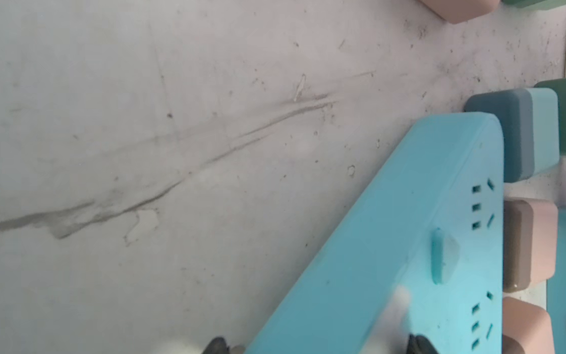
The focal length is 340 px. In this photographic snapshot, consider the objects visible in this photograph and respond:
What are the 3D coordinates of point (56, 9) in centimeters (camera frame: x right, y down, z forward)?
(-5.7, -4.0, 9.3)

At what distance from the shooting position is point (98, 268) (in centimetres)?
10.1

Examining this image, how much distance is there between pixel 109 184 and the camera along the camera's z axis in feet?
0.331

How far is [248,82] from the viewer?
0.116 m

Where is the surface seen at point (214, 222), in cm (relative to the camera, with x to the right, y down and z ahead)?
(-2.1, 1.4, 11.4)

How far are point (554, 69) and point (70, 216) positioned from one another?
10.74 inches

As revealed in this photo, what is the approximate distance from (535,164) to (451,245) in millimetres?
89

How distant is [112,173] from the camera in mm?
101

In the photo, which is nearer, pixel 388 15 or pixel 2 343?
pixel 2 343

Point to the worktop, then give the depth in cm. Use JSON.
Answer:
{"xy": [53, 77], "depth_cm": 9.4}

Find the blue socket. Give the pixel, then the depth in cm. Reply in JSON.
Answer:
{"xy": [367, 234], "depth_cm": 10.7}

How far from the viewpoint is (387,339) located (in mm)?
89

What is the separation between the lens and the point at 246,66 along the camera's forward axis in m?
0.115

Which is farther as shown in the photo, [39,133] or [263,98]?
[263,98]

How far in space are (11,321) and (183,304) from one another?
0.040m

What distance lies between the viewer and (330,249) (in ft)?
0.357

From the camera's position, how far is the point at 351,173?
13.7 cm

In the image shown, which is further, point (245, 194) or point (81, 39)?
point (245, 194)

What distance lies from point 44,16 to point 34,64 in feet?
0.038
